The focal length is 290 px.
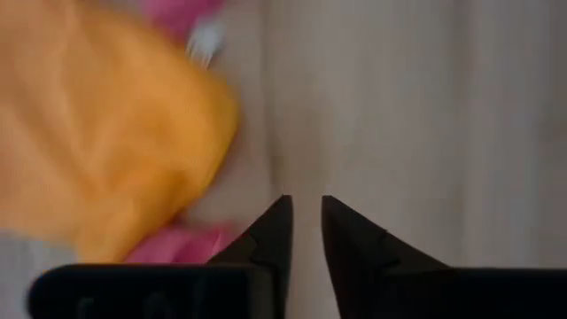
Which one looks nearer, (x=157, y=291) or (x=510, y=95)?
(x=157, y=291)

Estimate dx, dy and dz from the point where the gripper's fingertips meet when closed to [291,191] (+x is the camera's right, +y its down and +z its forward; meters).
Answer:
(-0.006, 0.002, 0.096)

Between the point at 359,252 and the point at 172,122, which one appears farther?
the point at 172,122

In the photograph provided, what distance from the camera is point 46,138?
20.2cm

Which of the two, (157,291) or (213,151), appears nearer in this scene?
(157,291)

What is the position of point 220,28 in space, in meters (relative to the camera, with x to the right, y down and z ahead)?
(-0.045, -0.091, 0.193)

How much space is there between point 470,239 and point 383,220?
6.4 cm

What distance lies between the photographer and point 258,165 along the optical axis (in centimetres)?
20.5

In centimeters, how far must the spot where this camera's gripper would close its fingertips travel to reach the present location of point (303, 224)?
10.3

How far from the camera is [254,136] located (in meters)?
0.202

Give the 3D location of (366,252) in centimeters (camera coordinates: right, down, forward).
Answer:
(1.8, 2.0, 6.5)

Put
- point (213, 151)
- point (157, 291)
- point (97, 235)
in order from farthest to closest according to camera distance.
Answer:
1. point (97, 235)
2. point (213, 151)
3. point (157, 291)

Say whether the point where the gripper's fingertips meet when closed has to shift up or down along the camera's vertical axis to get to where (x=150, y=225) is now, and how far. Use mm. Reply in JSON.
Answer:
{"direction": "down", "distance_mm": 25}

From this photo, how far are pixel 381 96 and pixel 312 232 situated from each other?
0.107 meters

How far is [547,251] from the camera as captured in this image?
20.0cm

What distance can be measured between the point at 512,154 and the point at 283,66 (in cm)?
16.7

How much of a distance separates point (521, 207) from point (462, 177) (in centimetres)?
4.6

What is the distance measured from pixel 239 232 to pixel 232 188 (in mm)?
34

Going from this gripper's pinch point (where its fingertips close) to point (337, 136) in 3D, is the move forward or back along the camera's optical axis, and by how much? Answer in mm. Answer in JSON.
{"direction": "forward", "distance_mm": 89}

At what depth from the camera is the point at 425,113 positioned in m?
0.193

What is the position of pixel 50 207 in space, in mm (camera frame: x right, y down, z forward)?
(-172, 33, 207)

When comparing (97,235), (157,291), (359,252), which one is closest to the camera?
(157,291)

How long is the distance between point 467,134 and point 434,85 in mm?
40

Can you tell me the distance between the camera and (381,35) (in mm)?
188

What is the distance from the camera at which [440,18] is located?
0.184 metres

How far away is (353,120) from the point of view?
197 mm

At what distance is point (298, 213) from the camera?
0.208m
